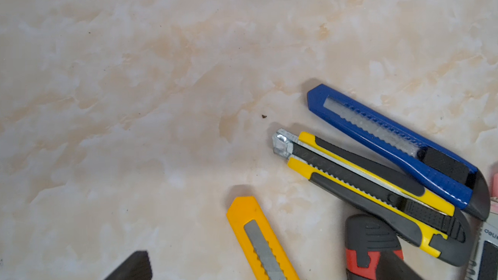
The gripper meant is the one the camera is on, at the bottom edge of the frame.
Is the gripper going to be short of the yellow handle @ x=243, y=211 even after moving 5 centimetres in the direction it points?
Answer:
Yes.
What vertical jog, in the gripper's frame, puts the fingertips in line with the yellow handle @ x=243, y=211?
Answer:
46 millimetres down.
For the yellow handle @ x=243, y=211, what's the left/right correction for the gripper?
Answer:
15 millimetres left.
